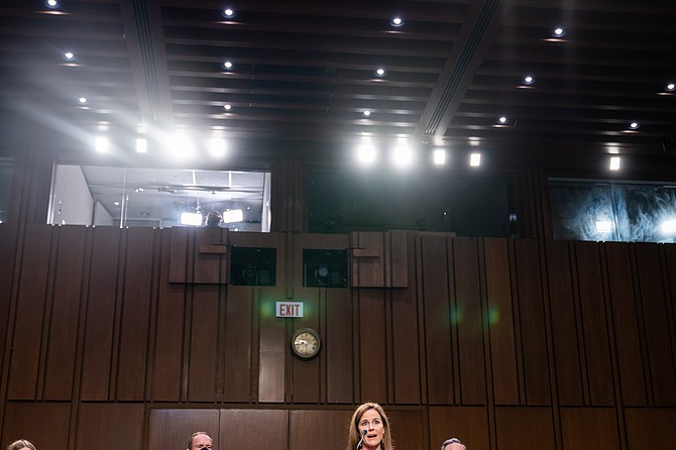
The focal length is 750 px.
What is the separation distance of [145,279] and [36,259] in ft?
4.82

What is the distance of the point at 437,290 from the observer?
10606mm

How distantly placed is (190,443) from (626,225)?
7.57 m

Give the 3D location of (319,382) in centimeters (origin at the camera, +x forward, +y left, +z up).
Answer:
(996, 25, -209)

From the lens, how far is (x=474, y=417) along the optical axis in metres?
10.1

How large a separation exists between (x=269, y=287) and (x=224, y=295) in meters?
0.63

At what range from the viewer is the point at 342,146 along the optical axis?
36.4ft

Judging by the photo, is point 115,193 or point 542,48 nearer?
point 542,48

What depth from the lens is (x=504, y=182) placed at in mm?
11625

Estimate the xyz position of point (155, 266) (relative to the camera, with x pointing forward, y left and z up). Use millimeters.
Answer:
(10267, 2487, -572)

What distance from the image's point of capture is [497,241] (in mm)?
10932

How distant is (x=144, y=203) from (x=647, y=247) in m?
7.33

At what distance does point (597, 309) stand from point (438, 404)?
8.95 ft

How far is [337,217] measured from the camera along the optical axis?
11.7m

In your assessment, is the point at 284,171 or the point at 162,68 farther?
the point at 284,171

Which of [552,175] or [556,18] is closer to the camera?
[556,18]

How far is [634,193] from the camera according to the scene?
11447 mm

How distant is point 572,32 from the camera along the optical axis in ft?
28.4

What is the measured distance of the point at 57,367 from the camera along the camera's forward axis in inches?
380

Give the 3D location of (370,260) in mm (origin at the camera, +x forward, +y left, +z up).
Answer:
(10513, -458, -501)

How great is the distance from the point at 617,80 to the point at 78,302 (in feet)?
24.9
